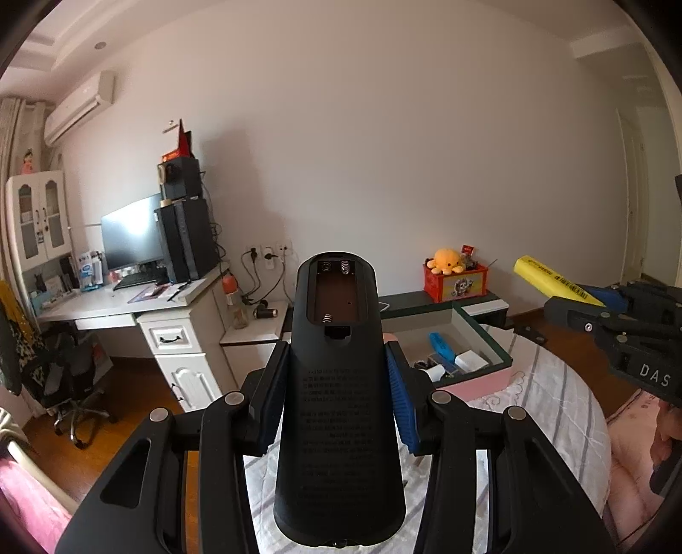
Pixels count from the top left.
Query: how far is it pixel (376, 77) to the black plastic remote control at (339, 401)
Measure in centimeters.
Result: Approximately 157.0cm
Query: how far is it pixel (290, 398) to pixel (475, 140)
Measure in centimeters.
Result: Approximately 167.7cm
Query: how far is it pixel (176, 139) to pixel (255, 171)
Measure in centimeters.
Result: Approximately 45.8cm
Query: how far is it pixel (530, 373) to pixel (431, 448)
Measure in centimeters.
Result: Approximately 42.6cm
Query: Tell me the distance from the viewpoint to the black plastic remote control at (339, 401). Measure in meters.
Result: Approximately 0.087m
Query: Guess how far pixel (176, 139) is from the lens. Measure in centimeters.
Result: Approximately 94.4cm
